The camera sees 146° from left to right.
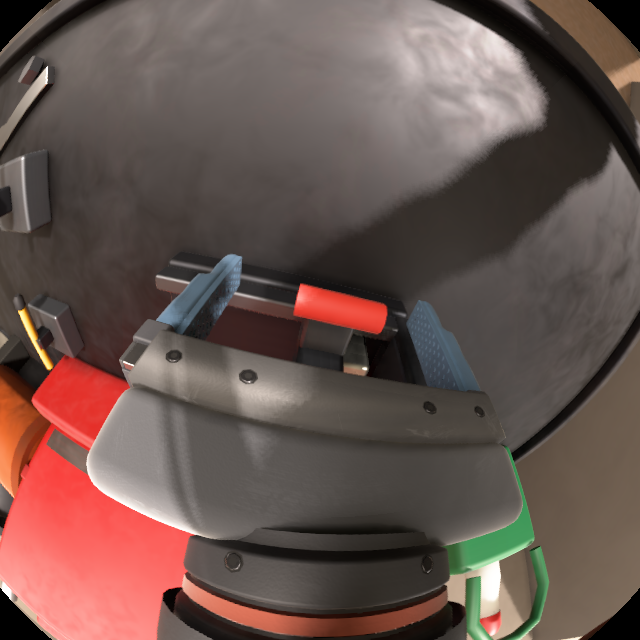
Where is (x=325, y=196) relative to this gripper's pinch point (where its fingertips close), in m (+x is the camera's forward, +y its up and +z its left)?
(0.027, 0.078, 0.002)

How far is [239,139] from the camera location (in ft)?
0.498

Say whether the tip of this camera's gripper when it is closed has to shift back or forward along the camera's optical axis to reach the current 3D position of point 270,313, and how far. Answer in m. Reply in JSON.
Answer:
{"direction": "forward", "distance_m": 0.039}

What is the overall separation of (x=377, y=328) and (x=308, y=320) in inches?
1.62

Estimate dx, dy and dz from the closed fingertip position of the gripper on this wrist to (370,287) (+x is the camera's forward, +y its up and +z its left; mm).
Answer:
(71, 12, -39)

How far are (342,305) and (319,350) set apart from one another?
0.155 ft

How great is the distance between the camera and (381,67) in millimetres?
113

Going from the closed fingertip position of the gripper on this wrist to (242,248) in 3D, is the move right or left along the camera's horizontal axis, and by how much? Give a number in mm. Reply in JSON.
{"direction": "left", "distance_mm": 74}

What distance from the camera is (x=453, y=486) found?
4.4cm

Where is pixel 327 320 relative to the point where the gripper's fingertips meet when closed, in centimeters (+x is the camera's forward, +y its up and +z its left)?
(-3.0, -1.8, 0.3)

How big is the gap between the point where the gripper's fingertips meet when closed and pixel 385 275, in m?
0.085

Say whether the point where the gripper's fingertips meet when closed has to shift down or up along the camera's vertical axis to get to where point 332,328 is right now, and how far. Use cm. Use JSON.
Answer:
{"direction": "down", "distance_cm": 2.3}

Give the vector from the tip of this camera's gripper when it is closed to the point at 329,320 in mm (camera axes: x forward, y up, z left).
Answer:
(-31, -18, 2)

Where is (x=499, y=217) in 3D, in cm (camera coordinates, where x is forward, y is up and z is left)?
(17.1, 9.1, -16.0)

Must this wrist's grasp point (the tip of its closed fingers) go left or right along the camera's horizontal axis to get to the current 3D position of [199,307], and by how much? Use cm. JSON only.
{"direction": "left", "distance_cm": 5.5}

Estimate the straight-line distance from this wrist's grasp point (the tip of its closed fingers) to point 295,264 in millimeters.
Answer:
75

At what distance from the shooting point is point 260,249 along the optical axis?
207 mm

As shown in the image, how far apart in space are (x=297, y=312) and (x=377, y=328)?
0.040 metres

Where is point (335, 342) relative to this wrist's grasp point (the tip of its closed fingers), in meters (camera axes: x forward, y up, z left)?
(0.000, -0.031, -0.003)

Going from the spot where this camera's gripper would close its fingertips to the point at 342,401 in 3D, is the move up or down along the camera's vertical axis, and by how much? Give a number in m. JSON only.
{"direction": "down", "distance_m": 0.038}
